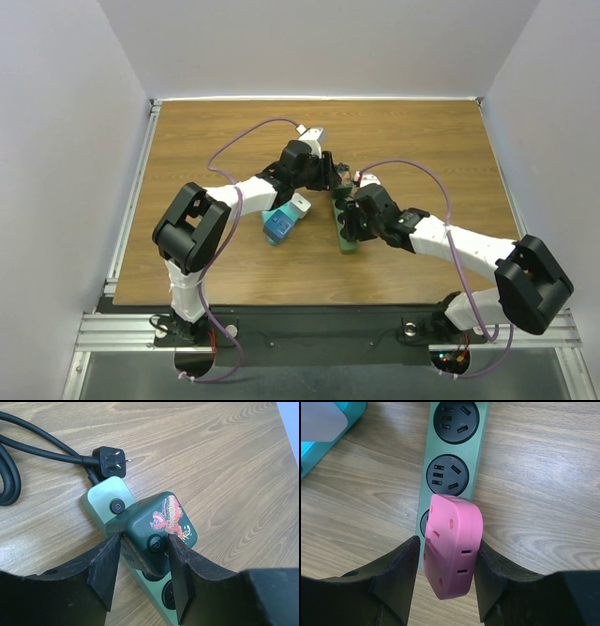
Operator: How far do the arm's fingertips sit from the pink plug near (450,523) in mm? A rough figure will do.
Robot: Approximately 39 mm.
